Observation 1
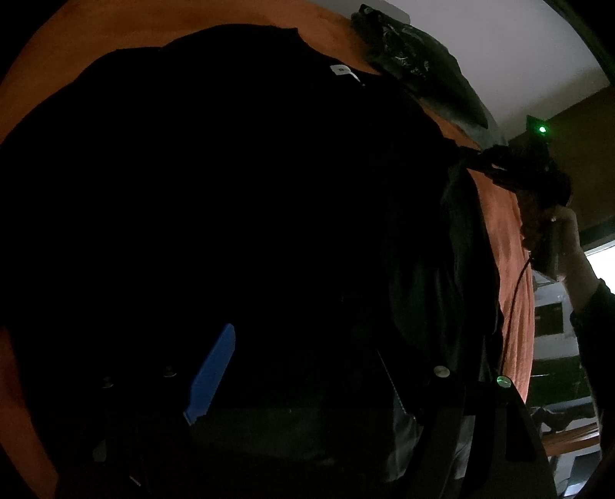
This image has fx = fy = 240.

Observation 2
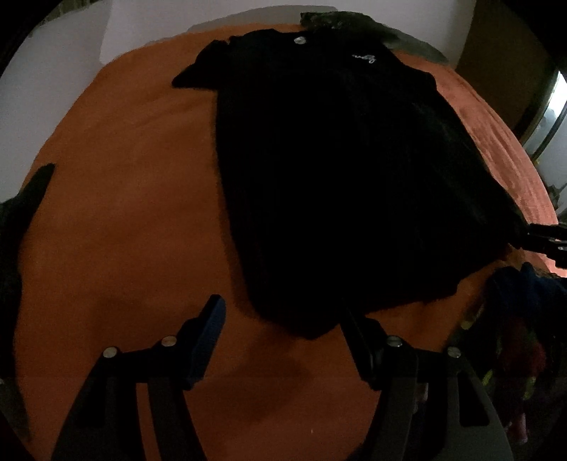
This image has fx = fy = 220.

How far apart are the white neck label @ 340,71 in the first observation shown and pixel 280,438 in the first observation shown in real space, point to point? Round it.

I'd say 34 cm.

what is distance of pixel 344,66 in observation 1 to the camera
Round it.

About 20 cm from the camera.

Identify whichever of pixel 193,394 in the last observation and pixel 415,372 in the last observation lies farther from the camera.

Looks like pixel 193,394 in the last observation.

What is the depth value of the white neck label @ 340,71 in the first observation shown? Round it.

About 20 cm from the camera.

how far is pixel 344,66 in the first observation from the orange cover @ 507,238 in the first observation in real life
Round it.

I get 42 cm.

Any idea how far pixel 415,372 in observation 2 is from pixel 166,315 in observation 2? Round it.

approx 16 cm

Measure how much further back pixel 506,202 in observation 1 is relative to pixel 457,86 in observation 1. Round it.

By about 12 cm.

